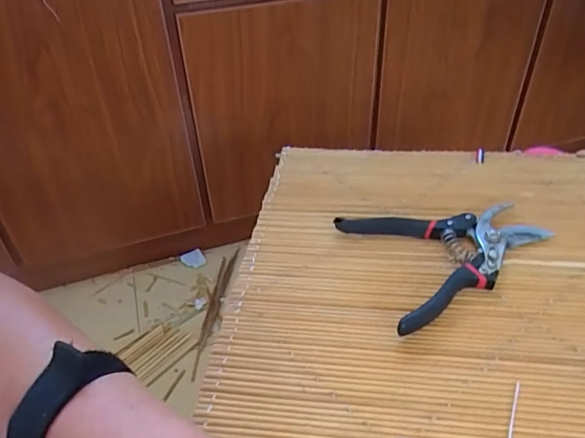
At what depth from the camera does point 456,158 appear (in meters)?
0.569

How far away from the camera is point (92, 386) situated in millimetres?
250

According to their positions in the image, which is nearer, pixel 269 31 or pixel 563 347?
pixel 563 347

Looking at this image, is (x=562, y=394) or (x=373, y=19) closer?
(x=562, y=394)

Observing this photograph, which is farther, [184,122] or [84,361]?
[184,122]

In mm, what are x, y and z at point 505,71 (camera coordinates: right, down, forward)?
(474, -330, 1079)

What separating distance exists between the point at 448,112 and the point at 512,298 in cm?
76.2

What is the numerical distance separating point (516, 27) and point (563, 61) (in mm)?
188

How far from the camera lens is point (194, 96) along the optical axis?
34.51 inches

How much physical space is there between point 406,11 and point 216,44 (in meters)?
0.372

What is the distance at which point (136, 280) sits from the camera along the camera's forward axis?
1.013m

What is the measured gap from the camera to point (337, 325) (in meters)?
0.399

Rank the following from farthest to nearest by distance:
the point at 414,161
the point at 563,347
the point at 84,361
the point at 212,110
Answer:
the point at 212,110 > the point at 414,161 > the point at 563,347 > the point at 84,361

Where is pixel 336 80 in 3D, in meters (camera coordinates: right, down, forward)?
(0.087, -0.273, 0.951)

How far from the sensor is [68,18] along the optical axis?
654mm

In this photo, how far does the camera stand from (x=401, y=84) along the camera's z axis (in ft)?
3.346

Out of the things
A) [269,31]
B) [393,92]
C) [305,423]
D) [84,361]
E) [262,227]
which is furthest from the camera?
[393,92]

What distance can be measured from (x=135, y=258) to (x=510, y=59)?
918 millimetres

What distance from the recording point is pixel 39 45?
26.76 inches

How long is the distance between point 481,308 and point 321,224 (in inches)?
6.71

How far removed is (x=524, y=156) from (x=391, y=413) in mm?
370

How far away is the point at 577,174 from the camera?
0.528 meters

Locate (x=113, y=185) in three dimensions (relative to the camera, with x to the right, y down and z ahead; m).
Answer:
(-0.325, -0.062, 0.879)
